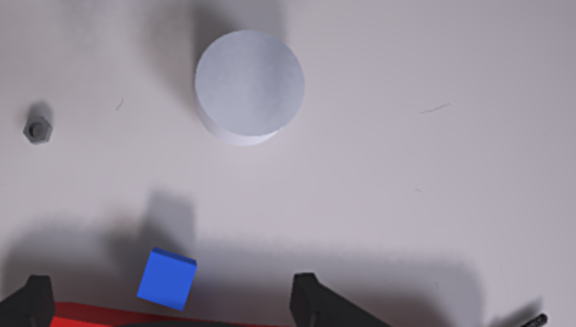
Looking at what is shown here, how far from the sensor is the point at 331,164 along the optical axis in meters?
0.232

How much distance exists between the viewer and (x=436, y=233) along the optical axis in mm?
243

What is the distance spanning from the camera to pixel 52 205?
0.197 metres

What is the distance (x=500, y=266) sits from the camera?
252 mm

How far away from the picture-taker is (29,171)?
19.6 centimetres

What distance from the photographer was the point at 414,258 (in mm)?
238

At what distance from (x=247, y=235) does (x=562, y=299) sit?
0.753 feet

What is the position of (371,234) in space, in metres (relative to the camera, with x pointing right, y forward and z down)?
(0.046, 0.234, 0.037)

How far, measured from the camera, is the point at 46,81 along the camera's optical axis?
202 millimetres

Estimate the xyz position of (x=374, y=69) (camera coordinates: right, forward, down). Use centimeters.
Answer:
(5.0, 24.3, -5.2)

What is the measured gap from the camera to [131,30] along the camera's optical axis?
0.214 metres
